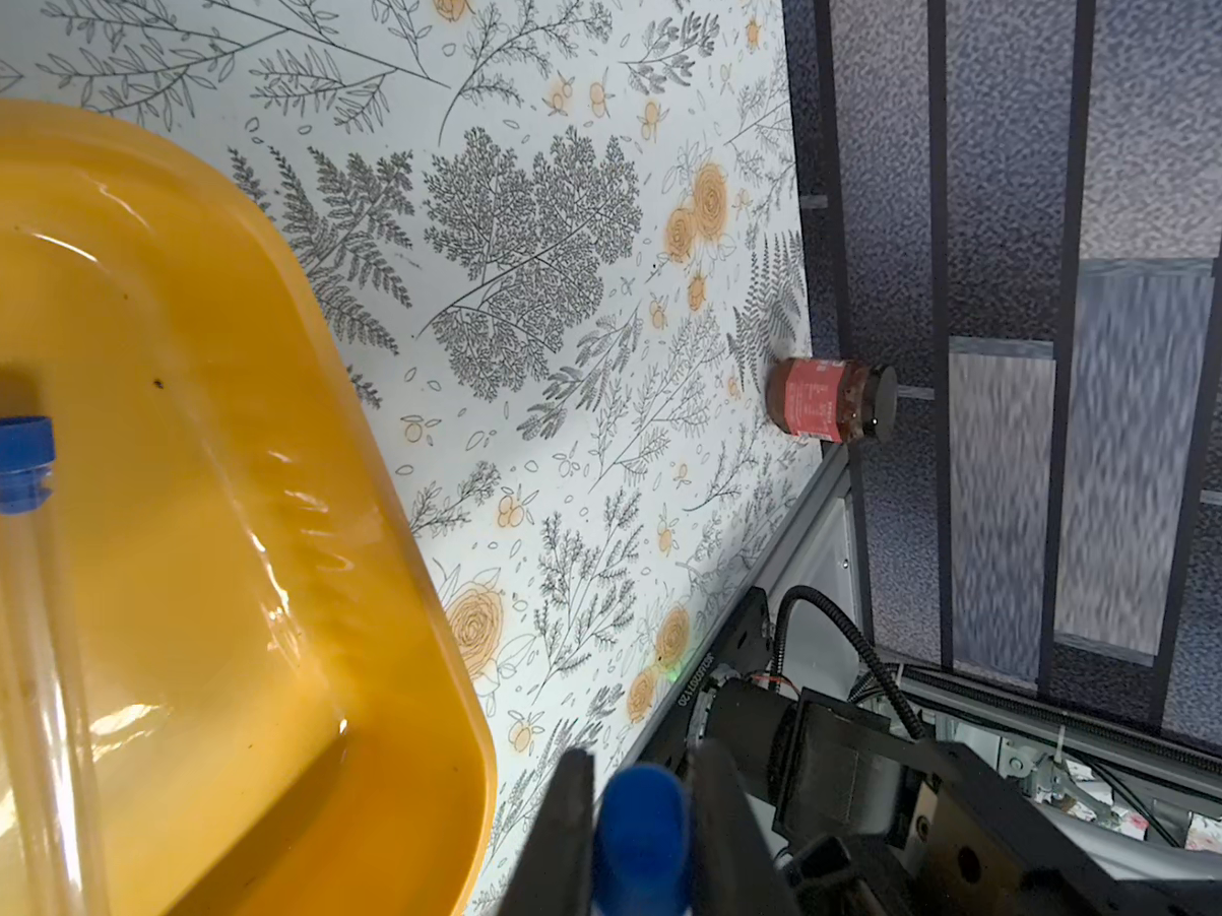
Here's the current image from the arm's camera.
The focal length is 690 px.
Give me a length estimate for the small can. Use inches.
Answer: ~3.6 in.
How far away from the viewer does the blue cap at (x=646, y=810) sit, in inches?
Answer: ~3.4 in.
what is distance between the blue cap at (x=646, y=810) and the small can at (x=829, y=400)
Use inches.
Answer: ~16.9 in.
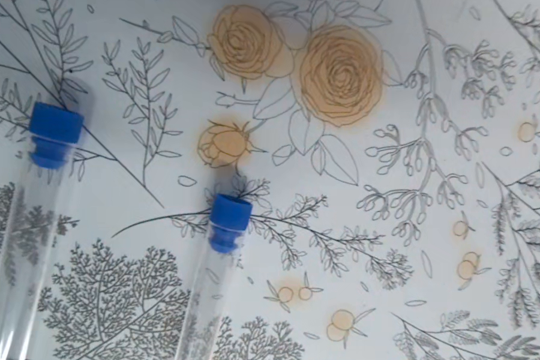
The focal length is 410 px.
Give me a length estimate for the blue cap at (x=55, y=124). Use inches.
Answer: ~0.8 in.
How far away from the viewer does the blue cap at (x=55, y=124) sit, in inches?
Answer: ~5.5 in.
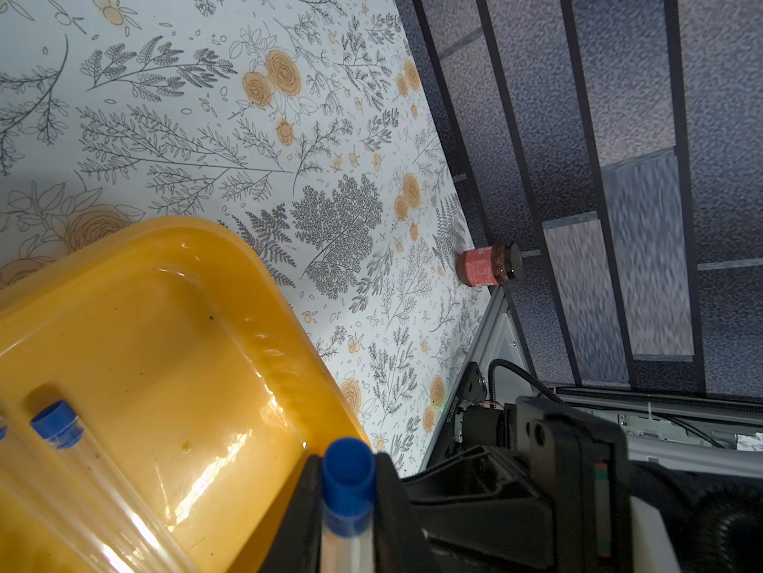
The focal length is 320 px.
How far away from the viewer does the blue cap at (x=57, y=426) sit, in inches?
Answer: ~6.3 in.
